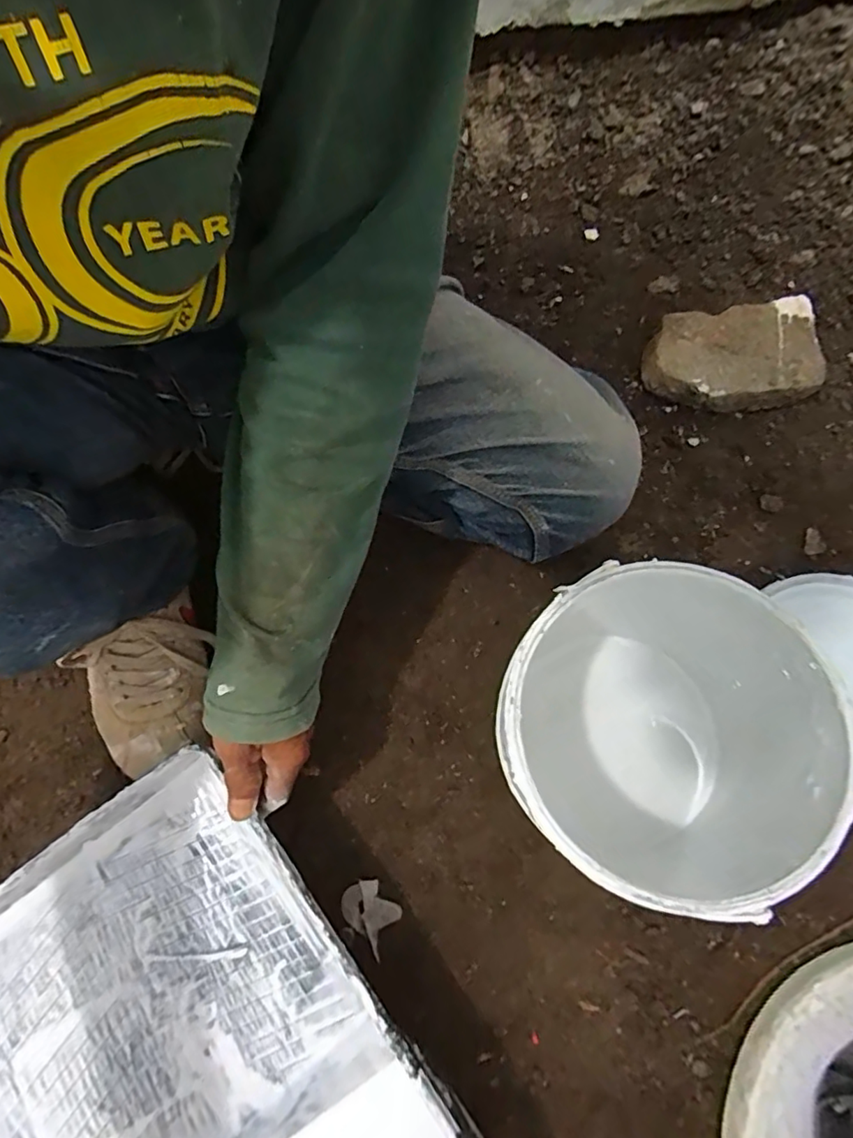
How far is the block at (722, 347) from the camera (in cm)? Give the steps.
Edges: (640, 372), (821, 346)
Actual size ≈ 18.5 cm
Apparent size = sqrt((821 - 640)^2 + (372 - 346)^2) = 183 px
Focal length ≈ 560 px
Depth = focal length * actual size / apparent size = 560 * 18.5 / 183 = 56.6 cm
